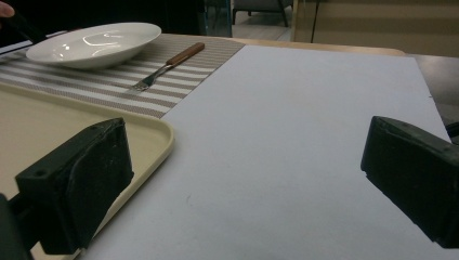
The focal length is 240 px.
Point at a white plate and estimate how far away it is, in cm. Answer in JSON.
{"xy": [96, 47], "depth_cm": 45.5}
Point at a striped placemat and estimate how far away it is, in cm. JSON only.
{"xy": [100, 87], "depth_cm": 32.9}
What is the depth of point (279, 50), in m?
0.41
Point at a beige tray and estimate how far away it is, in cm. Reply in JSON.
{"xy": [43, 117], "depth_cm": 26.7}
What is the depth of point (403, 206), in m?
0.08
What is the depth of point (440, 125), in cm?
21.7
